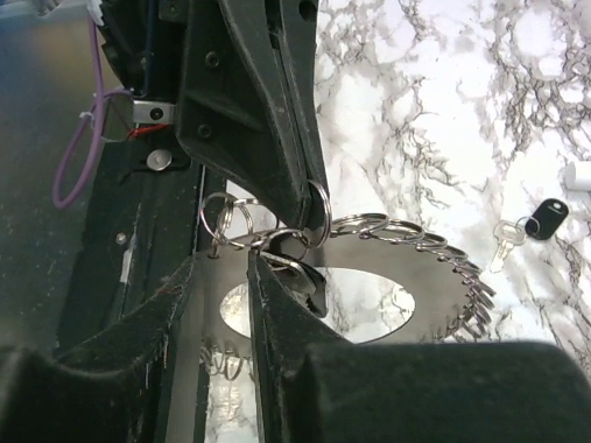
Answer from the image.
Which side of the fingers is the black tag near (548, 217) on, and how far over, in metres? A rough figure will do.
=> right by 0.27 m
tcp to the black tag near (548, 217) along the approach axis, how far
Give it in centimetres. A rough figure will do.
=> 17 cm
